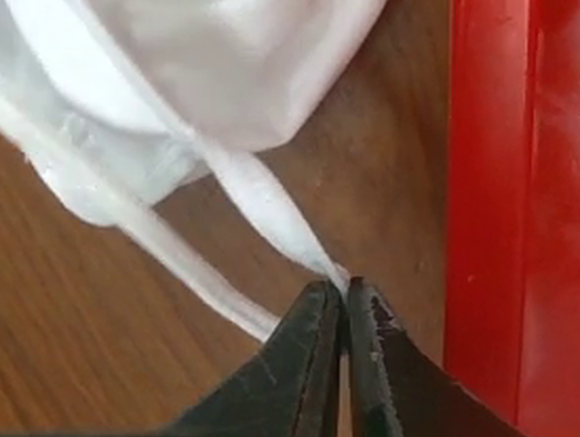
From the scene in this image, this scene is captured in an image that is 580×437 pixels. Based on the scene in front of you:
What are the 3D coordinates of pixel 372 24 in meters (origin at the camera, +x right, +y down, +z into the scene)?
(0.020, -0.046, 0.195)

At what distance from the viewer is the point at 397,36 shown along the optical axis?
0.678 feet

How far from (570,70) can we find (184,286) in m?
0.118

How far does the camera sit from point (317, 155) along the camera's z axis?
0.717ft

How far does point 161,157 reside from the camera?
196mm

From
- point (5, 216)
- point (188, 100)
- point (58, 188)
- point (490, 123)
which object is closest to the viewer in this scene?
point (490, 123)

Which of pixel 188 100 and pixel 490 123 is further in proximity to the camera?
pixel 188 100

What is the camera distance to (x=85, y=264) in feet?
0.781

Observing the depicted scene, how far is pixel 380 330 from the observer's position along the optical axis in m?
0.114

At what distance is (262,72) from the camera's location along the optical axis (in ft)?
0.620

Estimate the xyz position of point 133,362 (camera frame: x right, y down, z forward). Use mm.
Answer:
(-45, 41, 245)

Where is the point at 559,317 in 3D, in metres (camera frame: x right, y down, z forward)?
(0.072, 0.026, 0.217)

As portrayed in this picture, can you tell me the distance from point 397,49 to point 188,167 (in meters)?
0.060

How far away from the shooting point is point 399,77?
0.209 metres

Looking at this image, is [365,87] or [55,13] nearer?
[55,13]

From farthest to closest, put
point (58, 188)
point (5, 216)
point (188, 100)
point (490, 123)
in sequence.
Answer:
point (5, 216), point (58, 188), point (188, 100), point (490, 123)

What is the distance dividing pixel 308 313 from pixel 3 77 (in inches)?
4.56

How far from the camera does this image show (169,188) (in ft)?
0.674

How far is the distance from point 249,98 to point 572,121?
3.17 inches

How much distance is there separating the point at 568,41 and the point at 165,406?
5.96 inches

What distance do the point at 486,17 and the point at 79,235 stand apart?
0.475 feet

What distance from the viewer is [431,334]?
0.228 m

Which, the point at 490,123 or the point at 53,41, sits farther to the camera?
the point at 53,41
